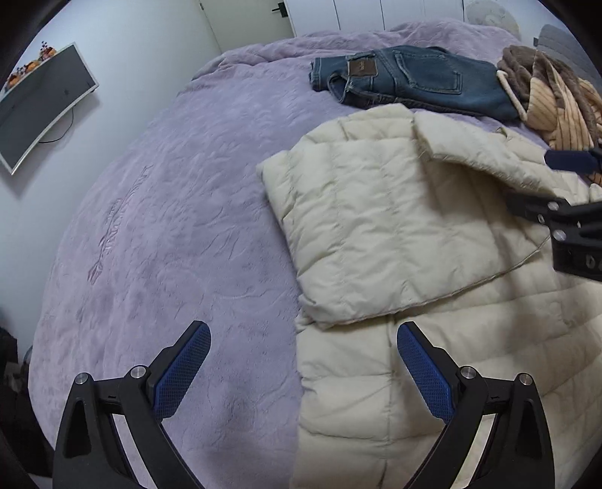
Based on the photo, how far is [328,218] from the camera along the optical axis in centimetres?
16.1

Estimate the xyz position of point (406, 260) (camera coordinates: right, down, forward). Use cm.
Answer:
(6.6, 0.3, 13.9)

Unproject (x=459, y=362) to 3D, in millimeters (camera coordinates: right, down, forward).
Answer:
(98, 67, 110)

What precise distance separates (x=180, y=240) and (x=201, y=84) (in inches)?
30.40

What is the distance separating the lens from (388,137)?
0.210 m

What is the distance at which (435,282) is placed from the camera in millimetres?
126

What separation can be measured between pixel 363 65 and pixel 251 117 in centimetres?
23.3

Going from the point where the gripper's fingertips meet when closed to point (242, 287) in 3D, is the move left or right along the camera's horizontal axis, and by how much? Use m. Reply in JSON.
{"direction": "left", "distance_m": 0.051}

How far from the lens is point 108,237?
0.926 ft

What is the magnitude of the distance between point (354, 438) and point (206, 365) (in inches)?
4.91

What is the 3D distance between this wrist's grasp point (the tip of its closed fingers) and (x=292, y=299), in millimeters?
51

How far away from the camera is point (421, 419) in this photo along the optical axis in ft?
0.320

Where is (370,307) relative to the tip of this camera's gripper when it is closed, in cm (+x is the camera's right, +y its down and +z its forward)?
(4.2, -0.3, 0.5)

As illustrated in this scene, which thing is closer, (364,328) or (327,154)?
(364,328)

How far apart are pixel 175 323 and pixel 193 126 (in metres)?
0.430

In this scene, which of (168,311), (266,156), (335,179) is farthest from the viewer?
(266,156)

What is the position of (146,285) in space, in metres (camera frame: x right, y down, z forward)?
(-0.174, 0.033, 0.214)

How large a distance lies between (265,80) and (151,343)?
0.648 meters

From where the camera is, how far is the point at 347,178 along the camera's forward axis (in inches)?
6.66

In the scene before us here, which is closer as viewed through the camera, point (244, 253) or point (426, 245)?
point (426, 245)

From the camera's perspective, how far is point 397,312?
0.134 meters

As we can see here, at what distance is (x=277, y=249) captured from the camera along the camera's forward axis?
20.7cm

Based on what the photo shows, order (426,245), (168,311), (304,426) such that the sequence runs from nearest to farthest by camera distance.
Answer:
1. (304,426)
2. (426,245)
3. (168,311)

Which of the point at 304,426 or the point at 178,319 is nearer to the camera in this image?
the point at 304,426

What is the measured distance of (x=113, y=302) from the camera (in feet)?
0.706

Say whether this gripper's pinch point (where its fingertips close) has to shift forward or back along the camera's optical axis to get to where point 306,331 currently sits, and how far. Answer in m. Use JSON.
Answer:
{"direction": "forward", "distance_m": 0.022}

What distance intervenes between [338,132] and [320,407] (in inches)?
10.05
